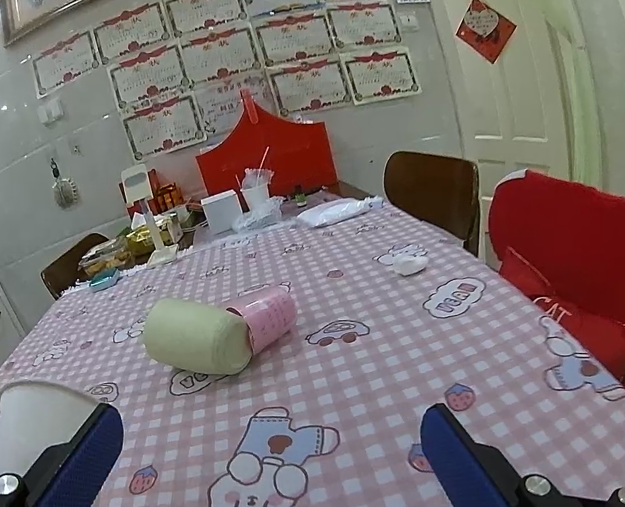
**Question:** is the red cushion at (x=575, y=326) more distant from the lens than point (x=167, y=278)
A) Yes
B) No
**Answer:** B)

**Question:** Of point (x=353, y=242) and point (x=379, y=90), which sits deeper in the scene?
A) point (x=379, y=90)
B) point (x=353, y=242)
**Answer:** A)

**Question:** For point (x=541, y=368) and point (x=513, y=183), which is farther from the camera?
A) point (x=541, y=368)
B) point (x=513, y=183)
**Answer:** B)

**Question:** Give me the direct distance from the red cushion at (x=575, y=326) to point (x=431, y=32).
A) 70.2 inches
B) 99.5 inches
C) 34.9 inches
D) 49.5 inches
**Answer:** D)

